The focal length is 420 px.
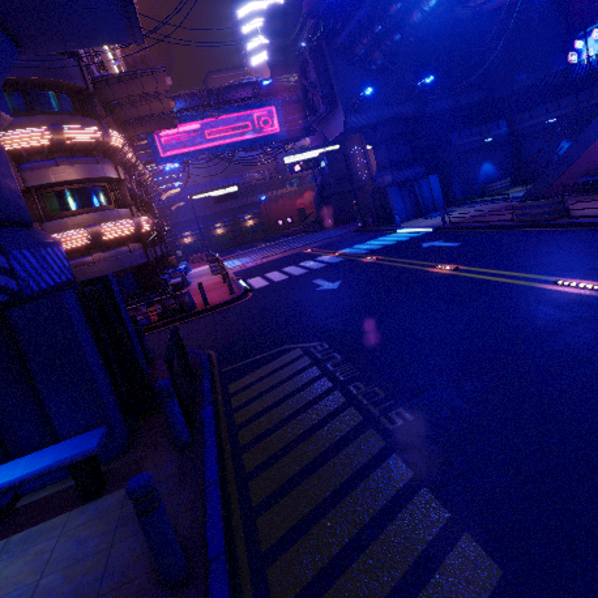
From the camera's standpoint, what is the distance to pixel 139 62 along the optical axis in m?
48.7

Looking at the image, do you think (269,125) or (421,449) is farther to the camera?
(269,125)

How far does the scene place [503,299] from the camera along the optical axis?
9.01m

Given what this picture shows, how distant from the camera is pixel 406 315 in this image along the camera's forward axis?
1003 cm

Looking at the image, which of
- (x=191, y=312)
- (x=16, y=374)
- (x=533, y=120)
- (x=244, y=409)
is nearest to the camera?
(x=16, y=374)

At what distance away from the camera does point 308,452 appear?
19.3 ft

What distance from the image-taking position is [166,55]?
72.5m

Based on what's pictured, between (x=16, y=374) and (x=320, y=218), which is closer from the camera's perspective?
(x=16, y=374)

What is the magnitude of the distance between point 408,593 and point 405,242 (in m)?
19.1

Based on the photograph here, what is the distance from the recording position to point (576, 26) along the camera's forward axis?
2889 cm

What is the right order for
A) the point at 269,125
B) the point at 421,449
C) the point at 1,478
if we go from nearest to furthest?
the point at 421,449
the point at 1,478
the point at 269,125

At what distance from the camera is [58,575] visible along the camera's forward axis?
494 centimetres

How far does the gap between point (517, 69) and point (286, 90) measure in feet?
78.5

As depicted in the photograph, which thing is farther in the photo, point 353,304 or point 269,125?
point 269,125

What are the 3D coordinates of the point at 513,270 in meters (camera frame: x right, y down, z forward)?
(5.90, -0.78, 10.82)

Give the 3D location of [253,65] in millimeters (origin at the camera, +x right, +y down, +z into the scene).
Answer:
(-7336, -39047, 68052)

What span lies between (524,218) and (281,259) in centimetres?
1758

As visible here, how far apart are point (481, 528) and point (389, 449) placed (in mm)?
1613

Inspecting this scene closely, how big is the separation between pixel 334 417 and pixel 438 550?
2886 millimetres

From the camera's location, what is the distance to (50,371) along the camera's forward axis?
22.2 feet

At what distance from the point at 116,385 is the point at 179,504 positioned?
370 cm

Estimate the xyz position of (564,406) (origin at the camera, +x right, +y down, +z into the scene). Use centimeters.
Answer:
(329, 132, 493)

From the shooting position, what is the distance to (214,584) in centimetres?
406
